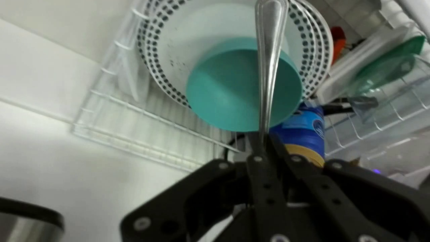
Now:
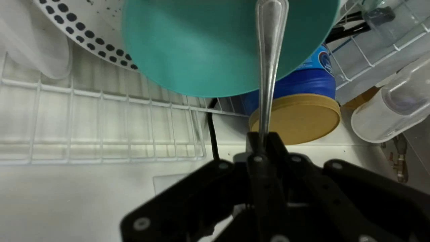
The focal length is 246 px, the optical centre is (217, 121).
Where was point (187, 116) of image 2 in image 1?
[210, 146]
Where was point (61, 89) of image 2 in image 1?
[137, 109]
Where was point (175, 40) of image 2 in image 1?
[212, 92]
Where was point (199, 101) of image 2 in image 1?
[221, 138]
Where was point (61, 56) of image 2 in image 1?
[144, 90]
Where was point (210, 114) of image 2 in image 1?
[227, 149]
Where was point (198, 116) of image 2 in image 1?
[217, 148]
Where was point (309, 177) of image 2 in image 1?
on the gripper
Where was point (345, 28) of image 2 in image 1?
[343, 107]
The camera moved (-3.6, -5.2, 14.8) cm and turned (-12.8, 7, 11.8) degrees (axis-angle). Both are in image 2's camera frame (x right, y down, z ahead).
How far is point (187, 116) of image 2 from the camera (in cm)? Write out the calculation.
In image 1: (210, 146)
Lens distortion: small
With the camera's turn undone = (210, 146) rotated by (12.8, -7, -11.8) degrees = (179, 95)
Disparity in y = 95 − 116 = -21 px
Pixels from centre = 95 − 121 = -26 px
Depth = (focal length × move down − pixels from centre × move ahead) / disparity = (246 × (-5.2) − (-26) × 14.8) / (-21) = (-1279.2 − (-384.8)) / (-21) = -894.4 / (-21) = 42.6 cm
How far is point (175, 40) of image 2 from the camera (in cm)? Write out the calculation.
In image 1: (212, 92)
Lens distortion: small
With the camera's turn undone = (212, 92) rotated by (12.8, -7, -11.8) degrees = (169, 38)
Disparity in x = 169 − 175 = -6 px, too small to triangulate
Estimated depth ≈ 25.1 cm
